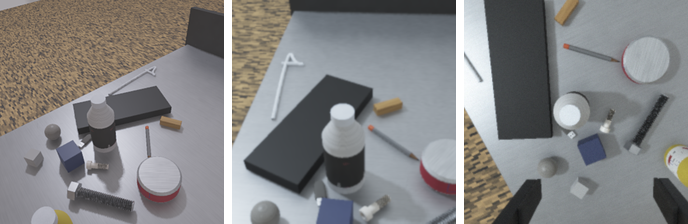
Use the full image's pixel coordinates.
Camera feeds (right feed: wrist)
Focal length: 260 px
What's the straight-line gap from fingertip to the plug in m? Tell me briefly. The fingertips are 0.361 m from the plug.
How far to the left or right of where the gripper is pointing is the block located at [591, 149] in m? Tell me briefly. Looks like 0.009 m to the left.
Find the left/right offset of the can relative to the tips of the gripper. In m, please. Tell me briefly. It's 0.089 m to the right.
